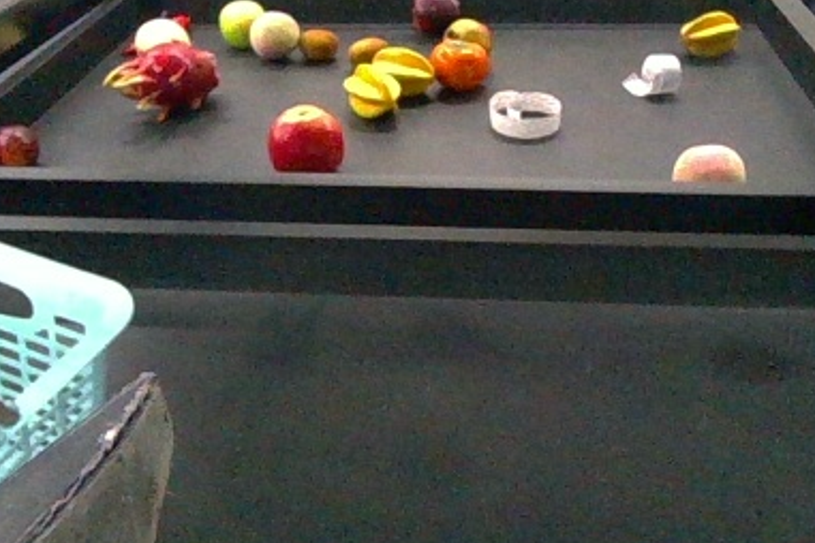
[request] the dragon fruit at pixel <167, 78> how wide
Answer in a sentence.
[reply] That'd be about 8.7 centimetres.
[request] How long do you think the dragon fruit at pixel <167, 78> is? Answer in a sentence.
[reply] I'd put the dragon fruit at pixel <167, 78> at 13.3 centimetres.
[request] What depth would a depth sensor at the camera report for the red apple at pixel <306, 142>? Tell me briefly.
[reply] Maybe 101.8 centimetres.
